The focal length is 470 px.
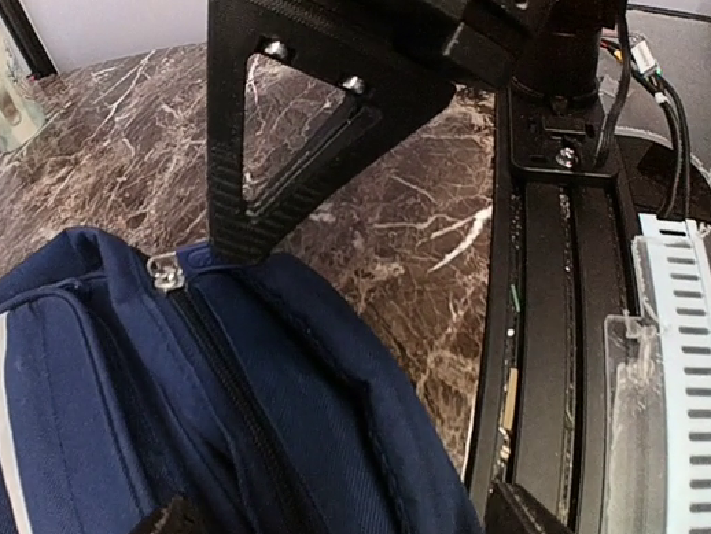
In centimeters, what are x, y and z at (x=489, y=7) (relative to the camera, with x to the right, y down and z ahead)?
(2.7, -5.2, 8.3)

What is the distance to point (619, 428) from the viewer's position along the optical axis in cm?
17.4

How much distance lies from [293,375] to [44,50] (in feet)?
2.71

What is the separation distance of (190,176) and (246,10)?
0.850 ft

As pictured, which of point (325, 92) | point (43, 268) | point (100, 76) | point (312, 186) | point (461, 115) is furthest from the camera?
point (100, 76)

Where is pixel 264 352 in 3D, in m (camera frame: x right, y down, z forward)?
(-0.029, 0.027, 0.145)

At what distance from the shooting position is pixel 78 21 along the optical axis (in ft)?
1.91

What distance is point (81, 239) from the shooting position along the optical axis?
0.21 m

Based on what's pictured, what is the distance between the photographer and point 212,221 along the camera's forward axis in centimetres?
12.8

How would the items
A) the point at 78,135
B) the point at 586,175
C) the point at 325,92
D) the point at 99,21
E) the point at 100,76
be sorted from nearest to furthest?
1. the point at 586,175
2. the point at 325,92
3. the point at 78,135
4. the point at 100,76
5. the point at 99,21

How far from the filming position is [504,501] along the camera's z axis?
8.3 cm

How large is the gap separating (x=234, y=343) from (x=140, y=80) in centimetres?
45.0

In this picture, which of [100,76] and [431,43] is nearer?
[431,43]

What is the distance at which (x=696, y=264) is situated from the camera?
0.697ft

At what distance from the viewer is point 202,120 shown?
1.243 feet

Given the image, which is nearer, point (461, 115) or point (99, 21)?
point (461, 115)

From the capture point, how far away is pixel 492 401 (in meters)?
0.20

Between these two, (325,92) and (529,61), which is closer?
(529,61)

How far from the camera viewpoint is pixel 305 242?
27.1cm

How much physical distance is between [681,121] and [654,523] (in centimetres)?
26.1

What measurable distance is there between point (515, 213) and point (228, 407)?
0.646 ft

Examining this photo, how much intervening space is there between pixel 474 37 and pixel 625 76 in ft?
0.72

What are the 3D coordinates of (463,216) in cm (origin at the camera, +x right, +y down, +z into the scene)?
(6.2, -2.9, 26.4)
